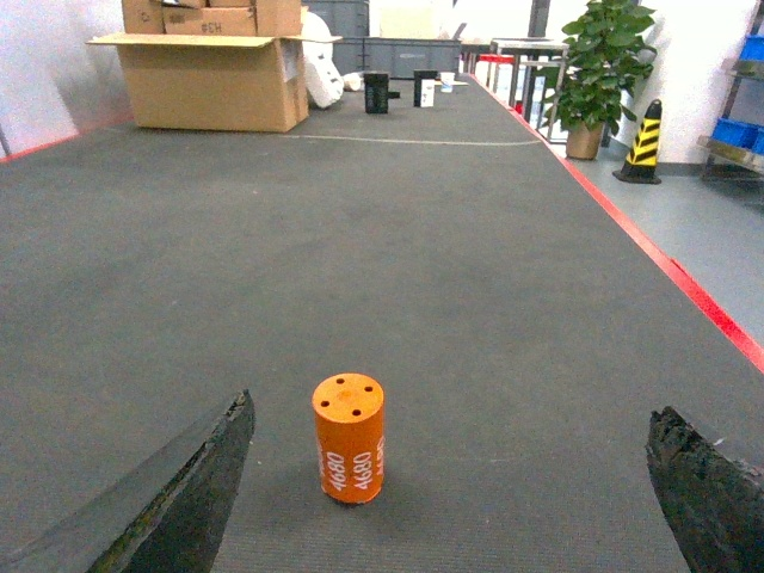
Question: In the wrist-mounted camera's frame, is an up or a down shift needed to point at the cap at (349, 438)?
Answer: Down.

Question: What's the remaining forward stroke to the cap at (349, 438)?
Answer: 13.0 centimetres.

